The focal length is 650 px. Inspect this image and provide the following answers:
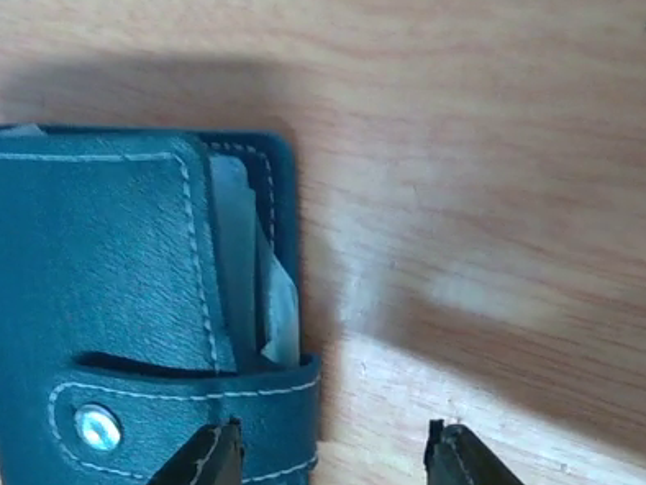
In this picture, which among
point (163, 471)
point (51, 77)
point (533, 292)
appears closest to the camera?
point (163, 471)

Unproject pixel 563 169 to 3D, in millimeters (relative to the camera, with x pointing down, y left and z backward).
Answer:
(-11, -35, -93)

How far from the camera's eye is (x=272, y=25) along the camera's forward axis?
107mm

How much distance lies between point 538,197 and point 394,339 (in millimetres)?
36

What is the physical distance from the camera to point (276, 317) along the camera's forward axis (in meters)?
0.11

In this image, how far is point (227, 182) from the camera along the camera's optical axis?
9.9cm

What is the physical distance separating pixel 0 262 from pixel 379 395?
0.07 m

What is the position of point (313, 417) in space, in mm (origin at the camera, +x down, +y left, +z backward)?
(31, 2, -114)

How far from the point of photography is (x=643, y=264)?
9.1 cm

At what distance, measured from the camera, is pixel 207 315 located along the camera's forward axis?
0.328 ft

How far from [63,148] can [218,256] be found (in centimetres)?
3.0

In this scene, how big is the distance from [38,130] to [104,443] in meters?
0.06

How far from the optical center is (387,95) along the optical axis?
101 mm

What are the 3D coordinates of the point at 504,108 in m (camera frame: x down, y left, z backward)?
(-0.020, -0.027, -0.094)

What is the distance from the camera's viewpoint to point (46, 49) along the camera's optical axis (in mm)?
131

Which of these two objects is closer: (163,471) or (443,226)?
(163,471)

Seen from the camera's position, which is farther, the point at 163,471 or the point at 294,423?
the point at 294,423

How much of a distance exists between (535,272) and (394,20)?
0.04 meters

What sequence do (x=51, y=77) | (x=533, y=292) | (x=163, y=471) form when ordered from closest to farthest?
(x=163, y=471) → (x=533, y=292) → (x=51, y=77)

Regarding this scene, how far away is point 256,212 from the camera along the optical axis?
0.338 ft

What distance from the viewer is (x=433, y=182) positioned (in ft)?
0.34

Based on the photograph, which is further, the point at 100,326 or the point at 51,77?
the point at 51,77
